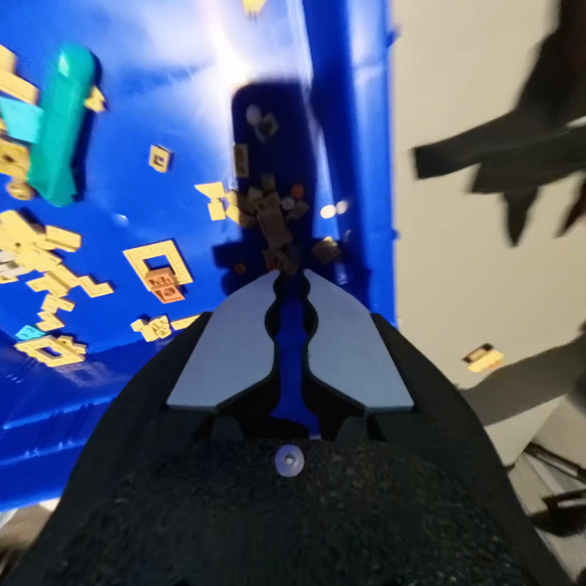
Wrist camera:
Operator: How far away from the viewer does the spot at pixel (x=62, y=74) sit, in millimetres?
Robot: 105 millimetres.
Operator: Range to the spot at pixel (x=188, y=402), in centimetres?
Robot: 6 centimetres.
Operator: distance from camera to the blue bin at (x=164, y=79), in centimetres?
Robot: 12 centimetres.
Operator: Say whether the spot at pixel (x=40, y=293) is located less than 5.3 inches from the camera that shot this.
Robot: No.
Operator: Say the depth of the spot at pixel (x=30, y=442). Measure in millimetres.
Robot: 157 millimetres.
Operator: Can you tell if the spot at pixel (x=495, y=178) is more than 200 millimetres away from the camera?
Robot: No.
